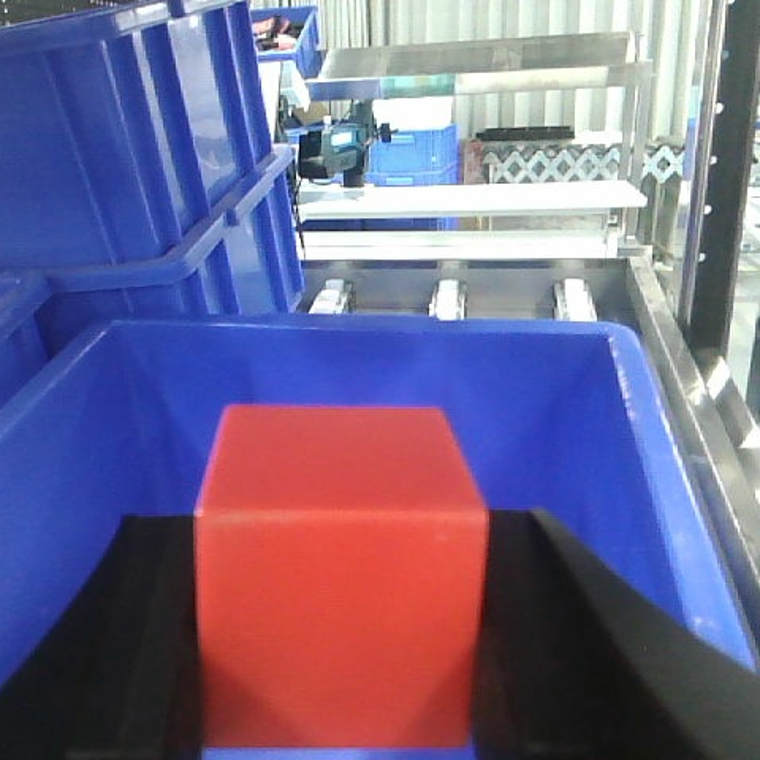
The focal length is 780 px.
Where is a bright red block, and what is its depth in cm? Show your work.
Location: (342, 515)
Edge pixels: (197, 576), (482, 576)
Apparent size = 482 - 197 = 285 px
True size ≈ 3.6 cm
Depth = focal length · true size / apparent size = 780 · 3.6 / 285 = 9.9 cm
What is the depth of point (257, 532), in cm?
9.5
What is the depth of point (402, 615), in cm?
10.1
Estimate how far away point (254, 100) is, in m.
0.733
